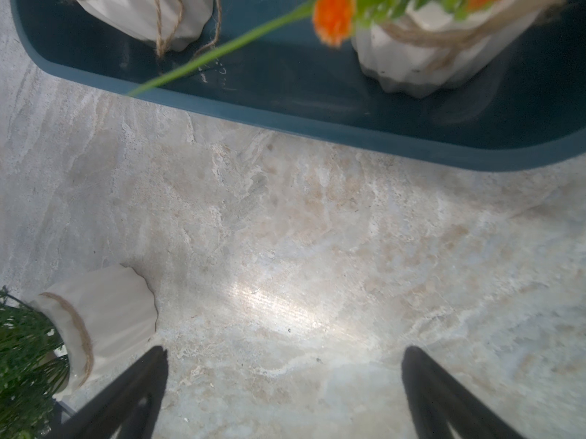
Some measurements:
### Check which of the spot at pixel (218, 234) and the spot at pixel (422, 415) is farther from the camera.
The spot at pixel (218, 234) lies farther out.

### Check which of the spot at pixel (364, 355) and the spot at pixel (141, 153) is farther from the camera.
The spot at pixel (141, 153) lies farther out.

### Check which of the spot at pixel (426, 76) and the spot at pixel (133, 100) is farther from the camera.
The spot at pixel (133, 100) lies farther out.

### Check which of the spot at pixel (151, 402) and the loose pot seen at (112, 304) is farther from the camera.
The loose pot seen at (112, 304) lies farther out.

